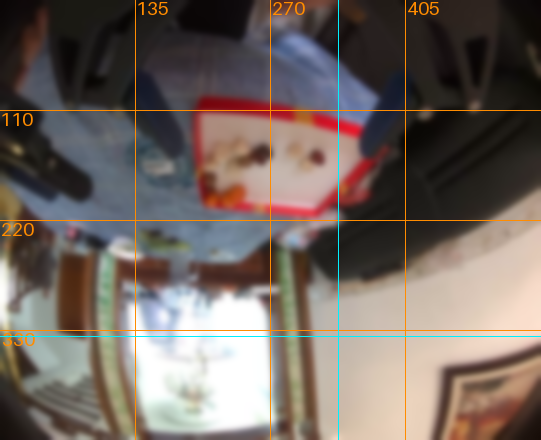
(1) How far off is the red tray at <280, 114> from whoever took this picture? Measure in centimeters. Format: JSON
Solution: {"answer_cm": 21.7}
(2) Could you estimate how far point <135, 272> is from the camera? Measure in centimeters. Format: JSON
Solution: {"answer_cm": 115.7}
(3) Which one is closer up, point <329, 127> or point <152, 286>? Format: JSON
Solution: {"answer": "point <329, 127>"}
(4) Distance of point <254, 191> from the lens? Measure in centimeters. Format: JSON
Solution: {"answer_cm": 42.1}
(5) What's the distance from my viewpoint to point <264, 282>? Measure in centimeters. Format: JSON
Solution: {"answer_cm": 151.7}
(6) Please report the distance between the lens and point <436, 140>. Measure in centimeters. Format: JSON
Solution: {"answer_cm": 60.1}
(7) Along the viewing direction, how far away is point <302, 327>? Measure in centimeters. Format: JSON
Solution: {"answer_cm": 155.7}
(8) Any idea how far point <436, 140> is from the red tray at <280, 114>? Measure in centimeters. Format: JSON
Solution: {"answer_cm": 77.7}
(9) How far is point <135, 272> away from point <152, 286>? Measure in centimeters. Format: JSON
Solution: {"answer_cm": 15.6}
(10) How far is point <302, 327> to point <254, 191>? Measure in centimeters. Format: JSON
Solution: {"answer_cm": 152.5}
